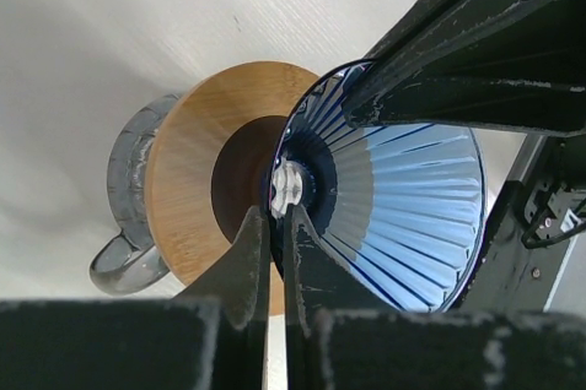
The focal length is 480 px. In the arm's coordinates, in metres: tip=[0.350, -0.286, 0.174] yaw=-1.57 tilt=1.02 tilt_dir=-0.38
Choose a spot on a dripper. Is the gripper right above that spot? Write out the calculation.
Dripper: pixel (410, 204)
Where the gripper would land: (202, 205)
Error right in the picture ≈ 0.069 m
Error up in the picture ≈ 0.001 m
Picture right, in the arm's axes = (cos(yaw), sin(yaw)) = (cos(-1.57), sin(-1.57)) = (0.001, -1.000)
Picture up, in the arm's axes = (-sin(yaw), cos(yaw)) = (1.000, 0.001)
Move = error right * picture right + error up * picture up = 0.069 * (0.001, -1.000) + 0.001 * (1.000, 0.001) = (0.001, -0.069) m
Goal = tip + move = (0.350, -0.286) + (0.001, -0.069) = (0.351, -0.355) m
Distance to move = sqrt(0.001^2 + (-0.069)^2) = 0.069 m
Lined up (within 0.02 m)? 0.069 >= 0.02, so no
